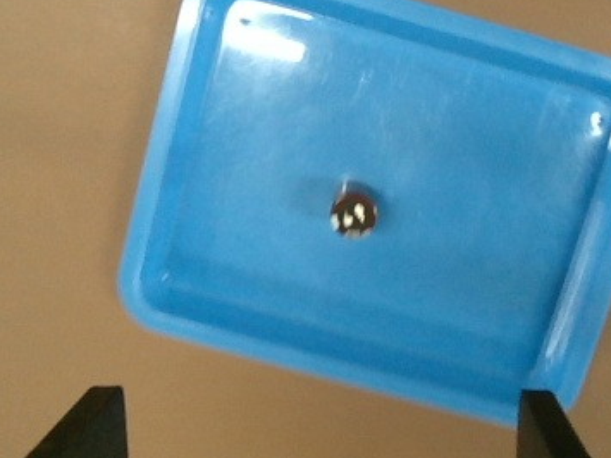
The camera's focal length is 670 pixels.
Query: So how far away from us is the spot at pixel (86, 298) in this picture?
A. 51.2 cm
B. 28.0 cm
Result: A
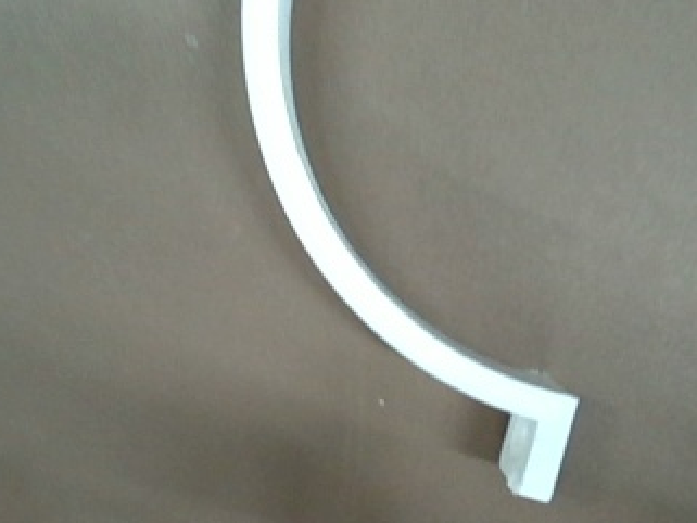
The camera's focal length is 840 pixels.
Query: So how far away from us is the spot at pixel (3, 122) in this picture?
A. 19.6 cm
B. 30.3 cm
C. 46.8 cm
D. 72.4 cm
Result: A
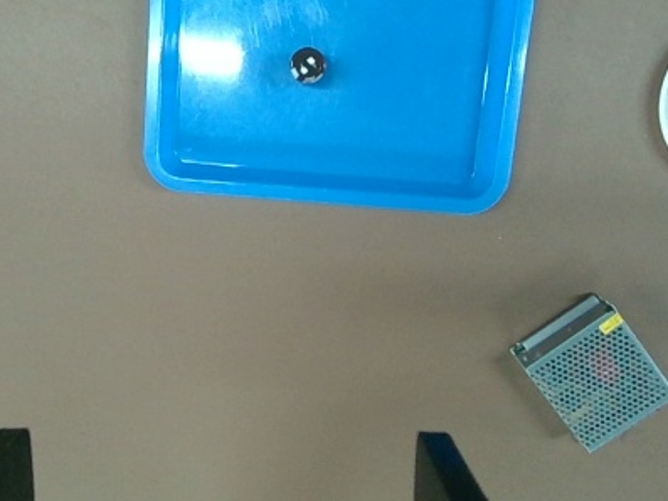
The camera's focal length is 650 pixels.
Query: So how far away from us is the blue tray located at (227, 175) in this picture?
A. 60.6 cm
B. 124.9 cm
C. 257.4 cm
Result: A
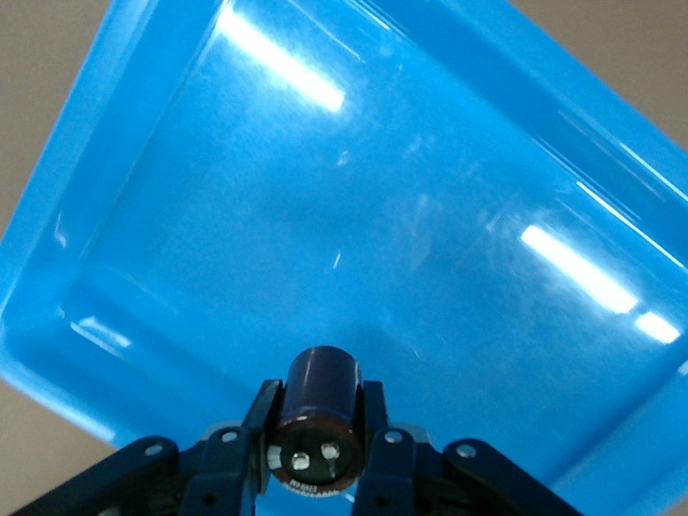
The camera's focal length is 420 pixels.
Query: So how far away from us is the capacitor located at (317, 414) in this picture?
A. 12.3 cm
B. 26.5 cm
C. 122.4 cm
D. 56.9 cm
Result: A
